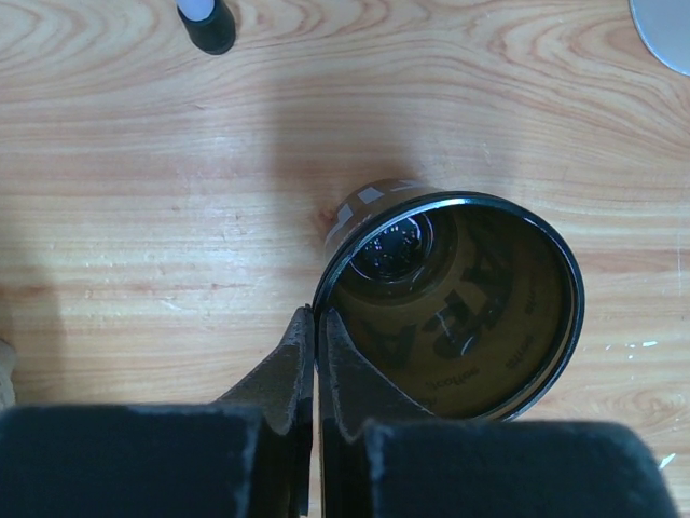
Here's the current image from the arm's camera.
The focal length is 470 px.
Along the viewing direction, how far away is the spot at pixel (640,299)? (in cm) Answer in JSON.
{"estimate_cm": 27.7}

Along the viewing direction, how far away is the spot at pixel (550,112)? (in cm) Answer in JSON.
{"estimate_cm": 23.2}

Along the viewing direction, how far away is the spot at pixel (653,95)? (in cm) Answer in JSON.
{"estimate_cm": 23.6}

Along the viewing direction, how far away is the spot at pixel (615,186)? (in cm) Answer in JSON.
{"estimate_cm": 25.0}

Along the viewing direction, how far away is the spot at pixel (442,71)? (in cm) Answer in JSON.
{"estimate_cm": 21.9}

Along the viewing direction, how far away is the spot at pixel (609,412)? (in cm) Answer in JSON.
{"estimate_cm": 30.5}

